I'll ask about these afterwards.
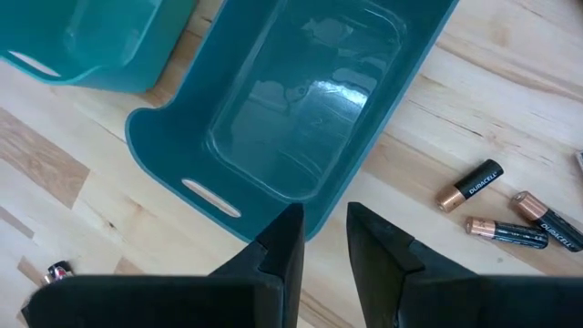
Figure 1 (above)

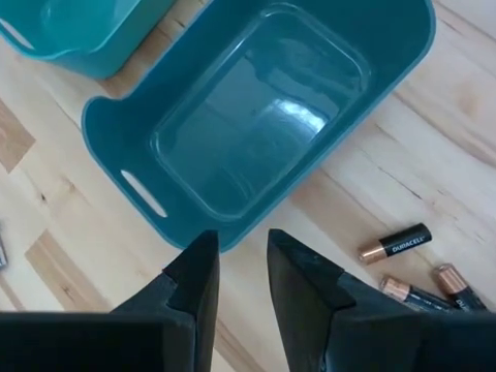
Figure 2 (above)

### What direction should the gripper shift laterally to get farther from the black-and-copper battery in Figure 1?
left

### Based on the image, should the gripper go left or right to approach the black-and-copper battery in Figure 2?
right

